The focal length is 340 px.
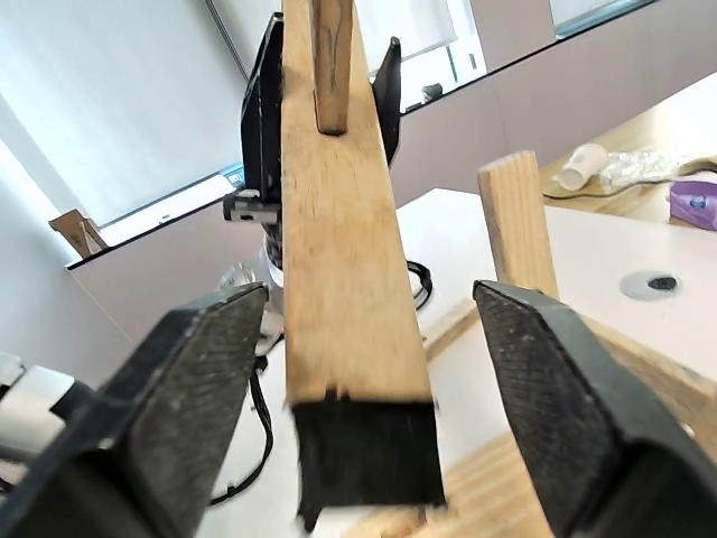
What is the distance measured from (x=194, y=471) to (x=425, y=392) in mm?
55

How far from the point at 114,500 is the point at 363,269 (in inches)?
3.04

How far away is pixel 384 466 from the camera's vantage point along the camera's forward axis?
84 millimetres

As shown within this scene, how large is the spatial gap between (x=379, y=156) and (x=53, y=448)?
120mm

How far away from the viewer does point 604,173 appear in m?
0.722

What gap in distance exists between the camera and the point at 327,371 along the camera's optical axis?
9.1cm

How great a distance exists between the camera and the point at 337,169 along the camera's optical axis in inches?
4.93

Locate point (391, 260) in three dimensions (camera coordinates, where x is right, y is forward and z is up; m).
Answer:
(0.009, 0.109, 0.008)

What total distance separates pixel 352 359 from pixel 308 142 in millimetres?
86

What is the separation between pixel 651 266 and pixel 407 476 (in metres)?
0.505

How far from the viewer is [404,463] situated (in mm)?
84

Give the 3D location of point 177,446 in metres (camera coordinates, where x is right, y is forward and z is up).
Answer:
(-0.034, 0.063, -0.030)

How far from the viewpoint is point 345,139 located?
0.132m

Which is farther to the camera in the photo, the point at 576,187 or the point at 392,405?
the point at 576,187

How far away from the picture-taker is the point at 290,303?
101 mm

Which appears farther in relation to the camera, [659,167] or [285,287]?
[659,167]

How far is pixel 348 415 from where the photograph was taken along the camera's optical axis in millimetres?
86

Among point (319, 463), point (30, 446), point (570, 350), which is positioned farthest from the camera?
point (30, 446)

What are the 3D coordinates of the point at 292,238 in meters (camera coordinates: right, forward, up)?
(-0.023, 0.111, 0.015)

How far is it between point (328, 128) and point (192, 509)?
0.407 ft

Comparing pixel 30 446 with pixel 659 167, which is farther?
pixel 659 167

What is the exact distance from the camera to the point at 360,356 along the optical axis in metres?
0.093

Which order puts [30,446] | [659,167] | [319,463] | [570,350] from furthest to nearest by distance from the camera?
[659,167], [30,446], [319,463], [570,350]
